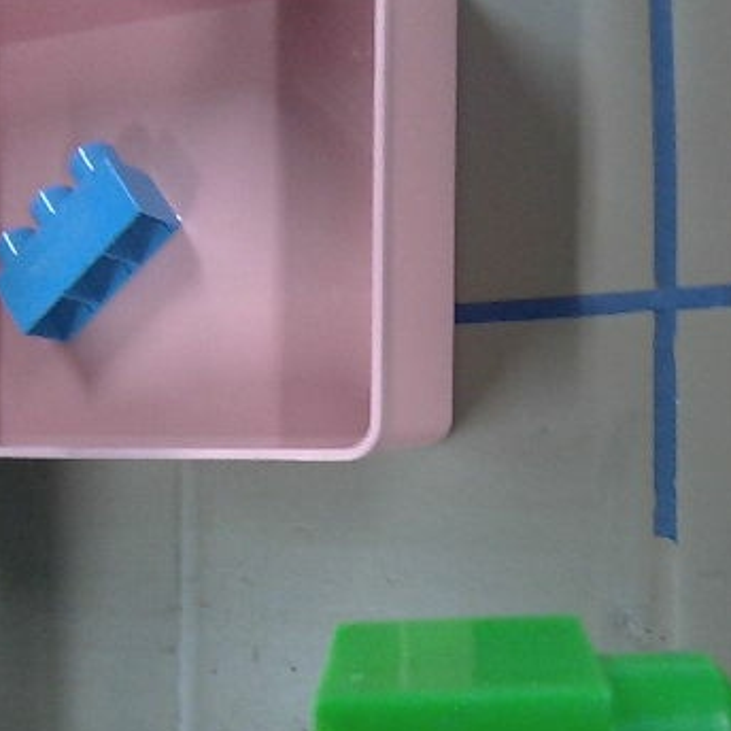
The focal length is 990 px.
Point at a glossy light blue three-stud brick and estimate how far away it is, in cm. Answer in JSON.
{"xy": [98, 228], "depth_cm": 49.1}
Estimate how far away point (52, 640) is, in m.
0.548
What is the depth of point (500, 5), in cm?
45.8
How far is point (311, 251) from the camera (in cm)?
49.0
